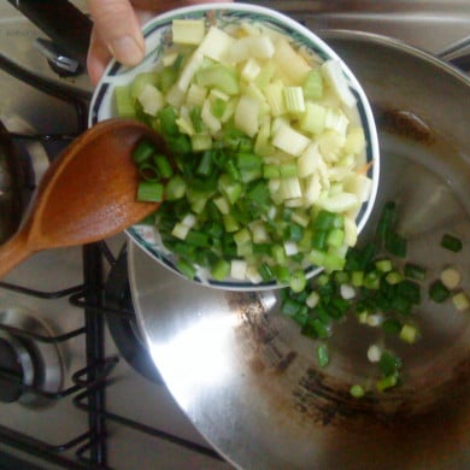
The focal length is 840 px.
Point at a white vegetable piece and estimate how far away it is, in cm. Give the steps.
Position in the image: (338, 82)
Edges: (325, 62), (352, 106)
Apparent size = √((352 - 325)² + (106 - 62)²) = 52 px
True size ≈ 3.1 cm
Distance = focal length · true size / apparent size = 840 · 3.1 / 52 = 50.1 cm
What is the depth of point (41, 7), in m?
0.535
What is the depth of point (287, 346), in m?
0.663
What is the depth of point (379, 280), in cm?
64.0
